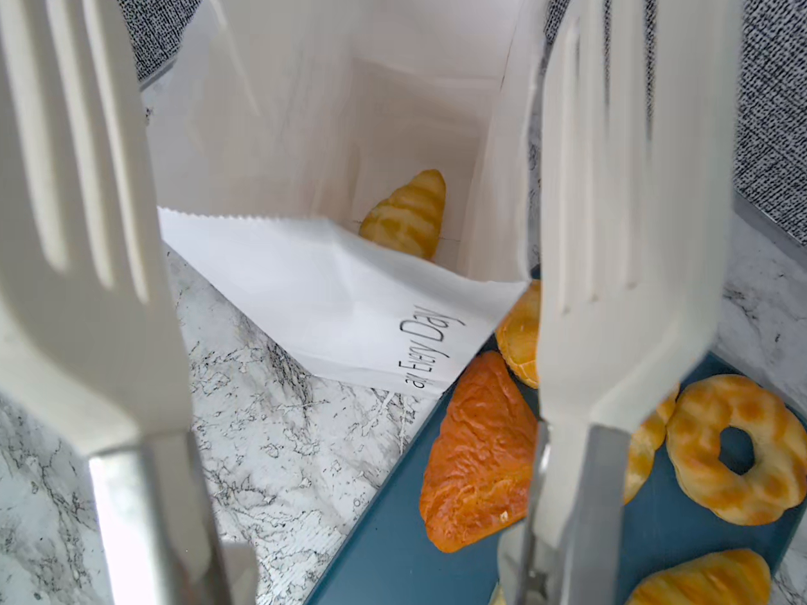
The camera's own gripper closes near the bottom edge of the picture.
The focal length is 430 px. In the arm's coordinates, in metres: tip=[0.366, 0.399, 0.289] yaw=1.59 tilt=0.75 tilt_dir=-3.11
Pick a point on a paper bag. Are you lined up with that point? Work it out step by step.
Paper bag: pixel (331, 293)
Going straight down, the gripper lands at: (398, 507)
Error right in the picture ~ -0.021 m
Error up in the picture ~ 0.080 m
Picture right, in the arm's axes = (cos(yaw), sin(yaw)) = (cos(1.59), sin(1.59)) = (-0.019, 1.000)
Picture up, in the arm's axes = (-sin(yaw), cos(yaw)) = (-1.000, -0.019)
Move = error right * picture right + error up * picture up = -0.021 * (-0.019, 1.000) + 0.080 * (-1.000, -0.019) = (-0.080, -0.023) m
Target = tip + move = (0.366, 0.399) + (-0.080, -0.023) = (0.286, 0.376) m
Length of the move = sqrt((-0.080)**2 + (-0.023)**2) = 0.083 m
Lined up (within 0.02 m)? 0.083 >= 0.02, so no
